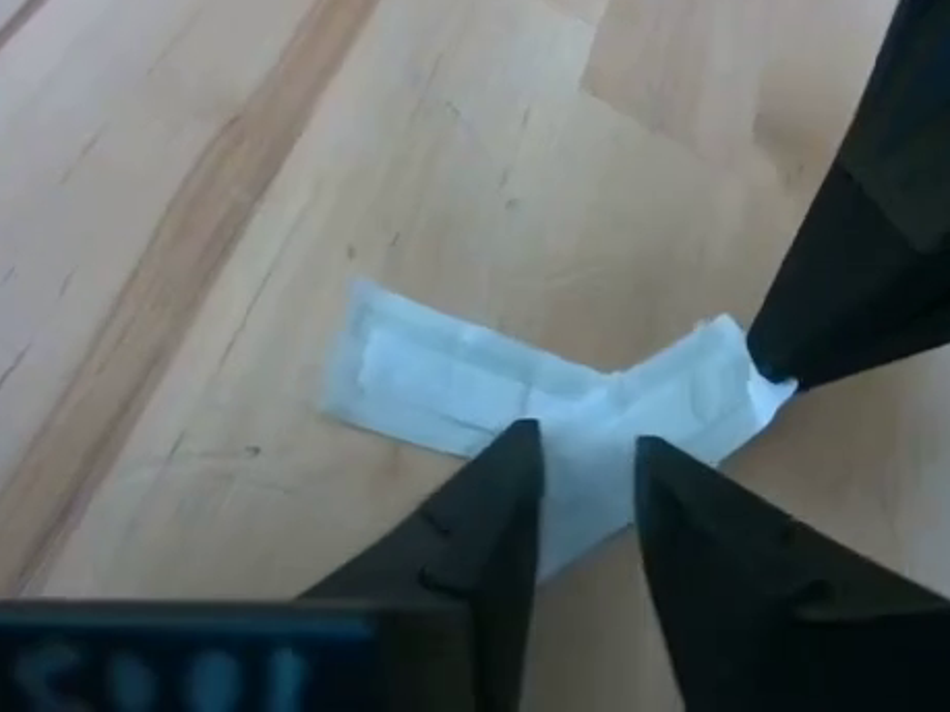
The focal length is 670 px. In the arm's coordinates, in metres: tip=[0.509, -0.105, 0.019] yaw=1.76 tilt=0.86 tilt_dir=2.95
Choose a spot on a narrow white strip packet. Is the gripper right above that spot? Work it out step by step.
Narrow white strip packet: pixel (470, 381)
Where the gripper would land: (579, 462)
Error right in the picture ≈ -0.021 m
Error up in the picture ≈ 0.009 m
Picture right, in the arm's axes = (cos(yaw), sin(yaw)) = (cos(1.76), sin(1.76)) = (-0.188, 0.982)
Picture up, in the arm's axes = (-sin(yaw), cos(yaw)) = (-0.982, -0.188)
Move = error right × picture right + error up × picture up = -0.021 × (-0.188, 0.982) + 0.009 × (-0.982, -0.188) = (-0.005, -0.022) m
Target = tip + move = (0.509, -0.105) + (-0.005, -0.022) = (0.504, -0.127) m
Length of the move = √((-0.005)² + (-0.022)²) = 0.023 m
Lined up (within 0.02 m)? 0.023 ≥ 0.02, so no
